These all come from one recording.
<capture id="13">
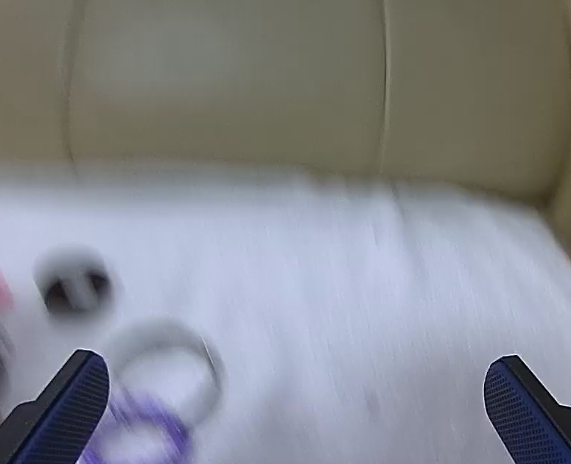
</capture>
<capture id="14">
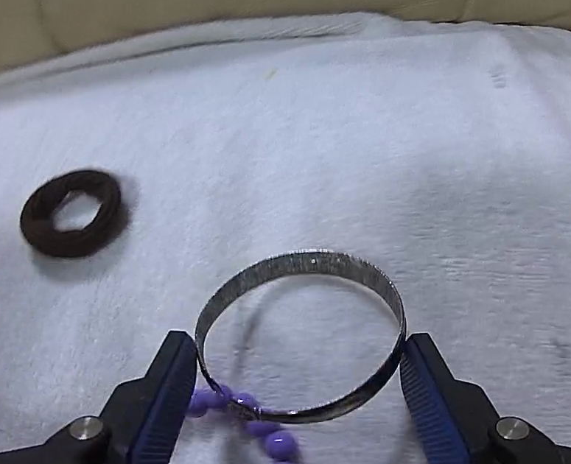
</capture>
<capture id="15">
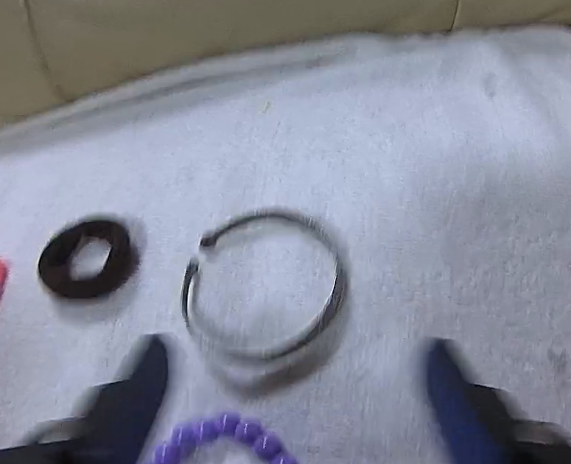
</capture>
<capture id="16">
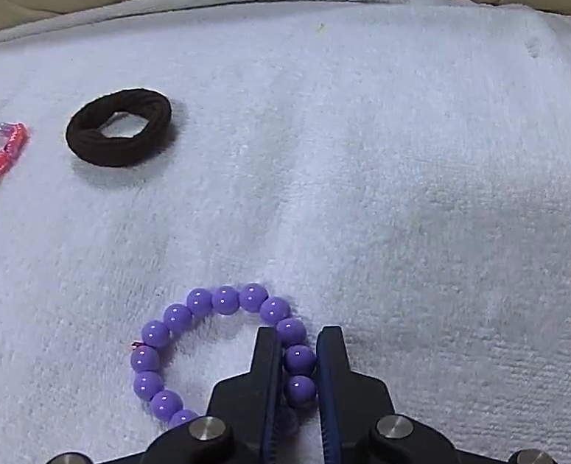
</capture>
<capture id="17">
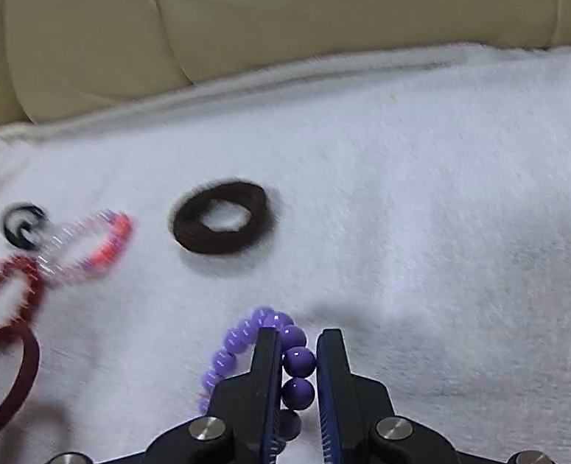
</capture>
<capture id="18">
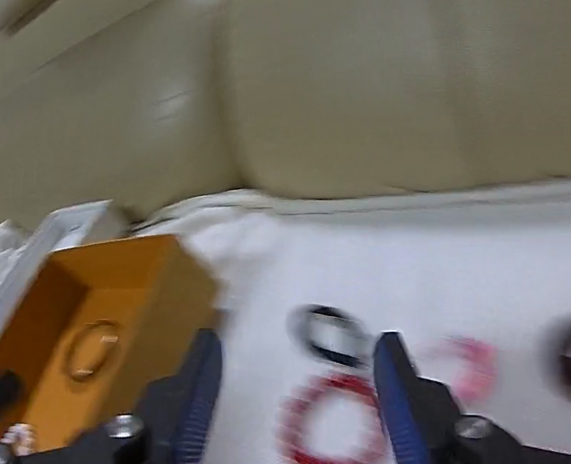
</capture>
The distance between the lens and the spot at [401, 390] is 9.4 cm.
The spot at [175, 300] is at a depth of 29.7 cm.
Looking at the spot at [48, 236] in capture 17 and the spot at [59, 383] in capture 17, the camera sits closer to the spot at [59, 383] in capture 17.
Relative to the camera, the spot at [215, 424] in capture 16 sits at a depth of 8.1 cm.
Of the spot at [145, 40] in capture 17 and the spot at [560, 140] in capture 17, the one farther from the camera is the spot at [145, 40] in capture 17.
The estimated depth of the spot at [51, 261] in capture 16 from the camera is 15.5 cm.
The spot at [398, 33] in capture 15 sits 25.1 cm from the camera.
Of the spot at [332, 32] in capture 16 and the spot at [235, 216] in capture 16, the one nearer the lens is the spot at [235, 216] in capture 16.
